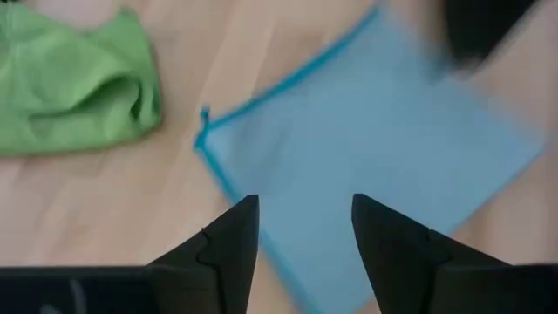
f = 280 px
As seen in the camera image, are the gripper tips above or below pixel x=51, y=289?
Above
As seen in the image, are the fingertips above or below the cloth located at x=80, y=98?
Below
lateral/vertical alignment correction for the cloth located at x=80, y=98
7.0 inches left and 0.9 inches up
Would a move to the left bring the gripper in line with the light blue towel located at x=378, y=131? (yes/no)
No
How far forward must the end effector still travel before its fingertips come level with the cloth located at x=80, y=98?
~5.4 inches
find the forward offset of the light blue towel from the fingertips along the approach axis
~4.9 inches
